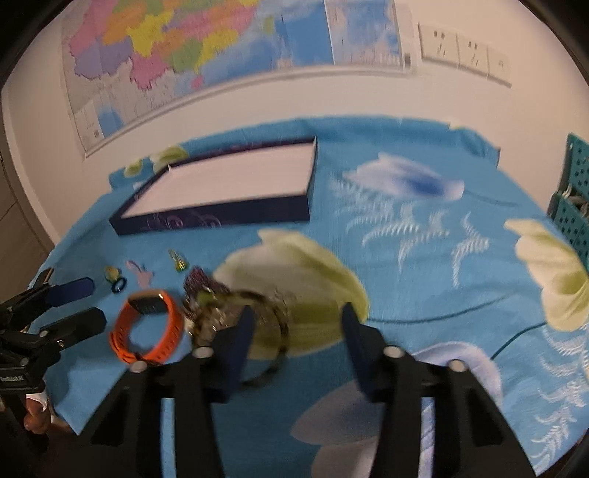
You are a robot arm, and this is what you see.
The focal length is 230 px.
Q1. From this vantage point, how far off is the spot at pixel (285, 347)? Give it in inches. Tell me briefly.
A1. It's roughly 5.0 inches from the lens.

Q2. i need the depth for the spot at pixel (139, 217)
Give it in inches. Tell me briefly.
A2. I'd estimate 9.3 inches.

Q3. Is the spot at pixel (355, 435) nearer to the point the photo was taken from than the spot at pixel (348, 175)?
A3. yes

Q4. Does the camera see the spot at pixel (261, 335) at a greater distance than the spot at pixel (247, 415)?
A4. yes

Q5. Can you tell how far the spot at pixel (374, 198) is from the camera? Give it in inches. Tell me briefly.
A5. Estimated at 9.0 inches.

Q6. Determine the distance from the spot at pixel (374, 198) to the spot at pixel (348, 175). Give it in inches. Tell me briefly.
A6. Best guess: 2.4 inches.

